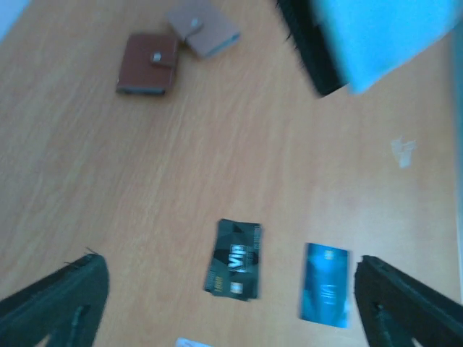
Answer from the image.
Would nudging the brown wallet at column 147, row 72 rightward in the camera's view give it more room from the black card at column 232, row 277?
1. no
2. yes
1.
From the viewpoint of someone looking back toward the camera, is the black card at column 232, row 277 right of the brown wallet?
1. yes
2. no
2.
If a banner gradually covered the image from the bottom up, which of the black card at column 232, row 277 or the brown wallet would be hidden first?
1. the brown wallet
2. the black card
2.
